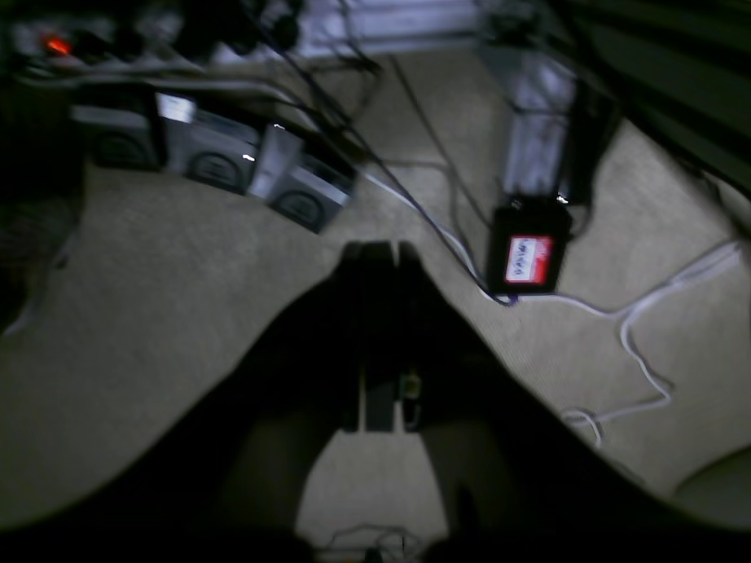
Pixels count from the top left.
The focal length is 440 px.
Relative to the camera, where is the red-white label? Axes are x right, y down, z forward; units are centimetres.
[21.2, -2.7, 60.5]
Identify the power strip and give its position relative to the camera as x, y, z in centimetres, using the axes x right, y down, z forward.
[-27.2, -23.4, 45.9]
